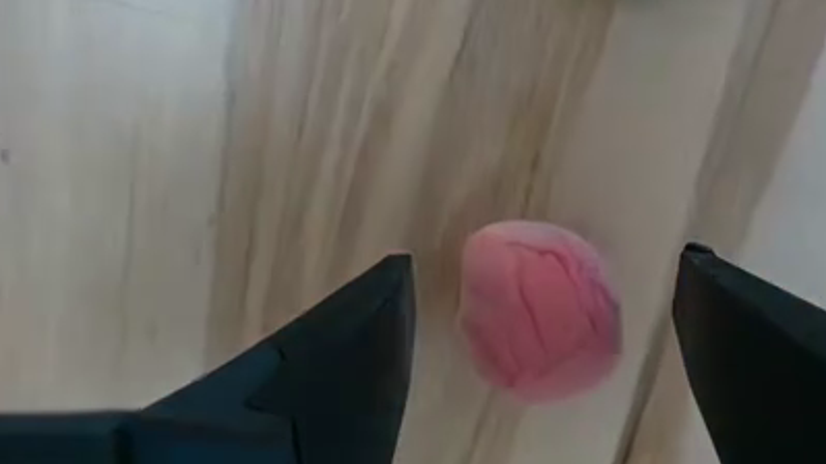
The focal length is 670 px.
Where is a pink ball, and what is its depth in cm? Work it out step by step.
Pixel: (539, 311)
Edges: (539, 222), (539, 400)
Span in pixels = 400 − 222 = 178 px
True span ≈ 3.1 cm
Depth = focal length × true span ÷ span in pixels = 670 × 3.1 ÷ 178 = 11.7 cm
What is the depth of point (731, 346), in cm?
8.5
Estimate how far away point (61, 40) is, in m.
0.108
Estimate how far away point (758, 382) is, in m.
0.079
